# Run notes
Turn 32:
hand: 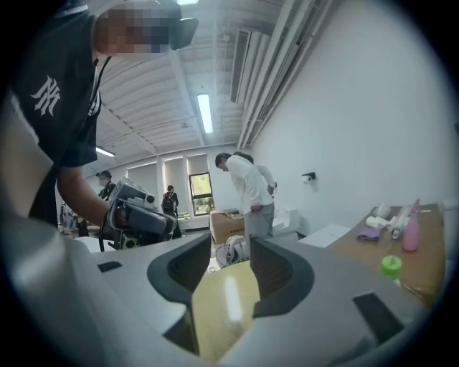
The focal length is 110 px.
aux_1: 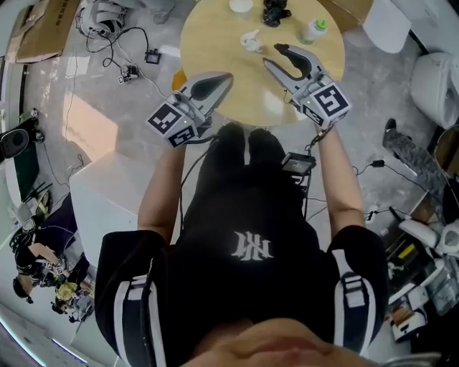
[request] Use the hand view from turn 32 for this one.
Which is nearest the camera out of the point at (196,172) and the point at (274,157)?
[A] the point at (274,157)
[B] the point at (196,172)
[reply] A
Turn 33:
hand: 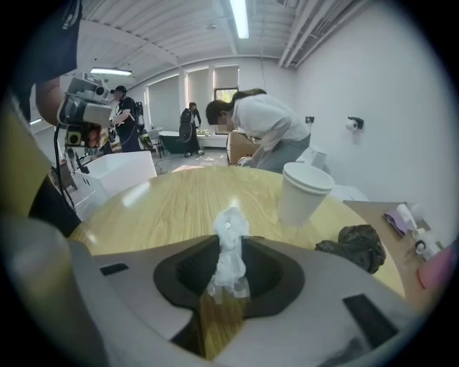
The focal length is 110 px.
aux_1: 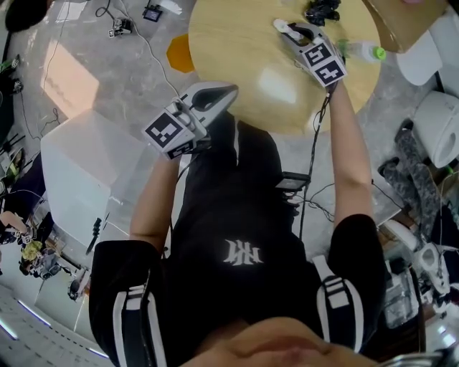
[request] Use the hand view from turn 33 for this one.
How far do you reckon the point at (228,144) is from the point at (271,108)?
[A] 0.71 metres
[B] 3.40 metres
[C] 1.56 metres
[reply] C
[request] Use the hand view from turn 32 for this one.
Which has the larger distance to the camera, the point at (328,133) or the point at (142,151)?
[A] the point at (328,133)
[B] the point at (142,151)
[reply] B
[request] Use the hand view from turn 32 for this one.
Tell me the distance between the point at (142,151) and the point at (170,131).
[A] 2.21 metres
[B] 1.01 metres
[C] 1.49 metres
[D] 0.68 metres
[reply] C
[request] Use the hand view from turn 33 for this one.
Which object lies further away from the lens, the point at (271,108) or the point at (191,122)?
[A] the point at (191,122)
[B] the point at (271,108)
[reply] A
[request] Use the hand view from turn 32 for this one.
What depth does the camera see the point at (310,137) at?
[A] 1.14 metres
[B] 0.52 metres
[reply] A
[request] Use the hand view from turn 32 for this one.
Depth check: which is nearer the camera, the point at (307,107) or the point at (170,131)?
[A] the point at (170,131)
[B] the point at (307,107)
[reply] B
